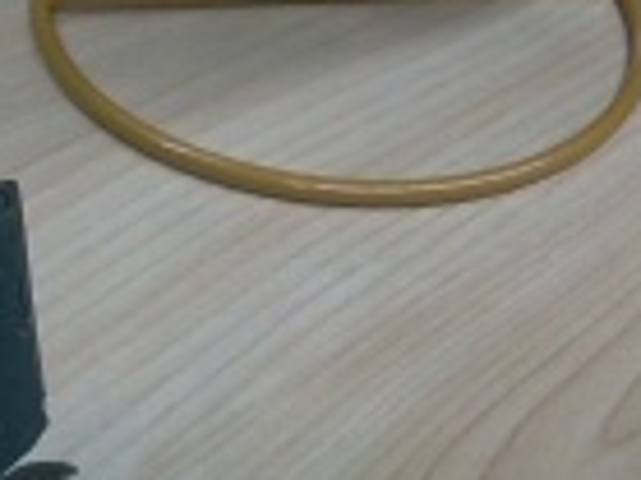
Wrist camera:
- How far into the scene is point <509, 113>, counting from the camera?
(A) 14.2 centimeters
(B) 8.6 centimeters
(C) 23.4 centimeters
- C
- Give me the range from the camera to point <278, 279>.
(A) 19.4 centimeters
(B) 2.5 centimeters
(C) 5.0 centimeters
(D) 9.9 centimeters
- A
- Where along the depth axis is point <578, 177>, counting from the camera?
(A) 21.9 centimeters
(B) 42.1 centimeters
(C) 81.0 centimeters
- A
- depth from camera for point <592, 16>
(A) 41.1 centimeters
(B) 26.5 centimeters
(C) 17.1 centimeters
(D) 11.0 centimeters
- B
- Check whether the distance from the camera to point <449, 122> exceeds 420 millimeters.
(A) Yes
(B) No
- B
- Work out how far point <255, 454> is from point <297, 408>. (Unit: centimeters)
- 1.1 centimeters.
